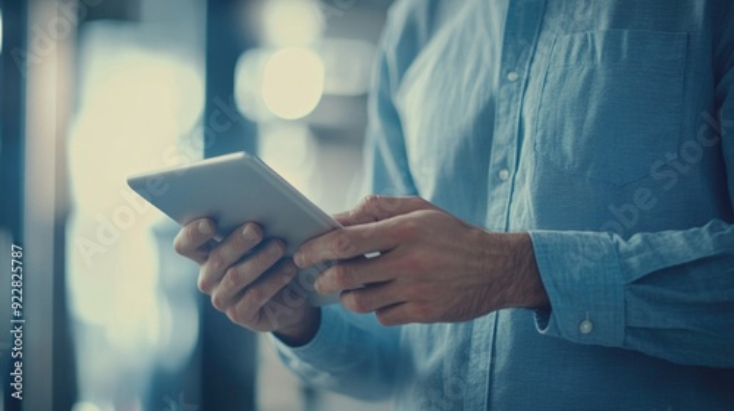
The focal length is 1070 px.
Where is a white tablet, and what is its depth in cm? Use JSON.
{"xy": [240, 203], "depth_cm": 78.5}
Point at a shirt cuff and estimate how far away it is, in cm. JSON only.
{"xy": [580, 286], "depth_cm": 79.7}
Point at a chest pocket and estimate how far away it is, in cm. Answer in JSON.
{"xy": [611, 103], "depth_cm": 87.2}
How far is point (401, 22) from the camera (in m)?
1.10
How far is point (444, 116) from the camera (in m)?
0.98
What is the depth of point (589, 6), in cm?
91.6
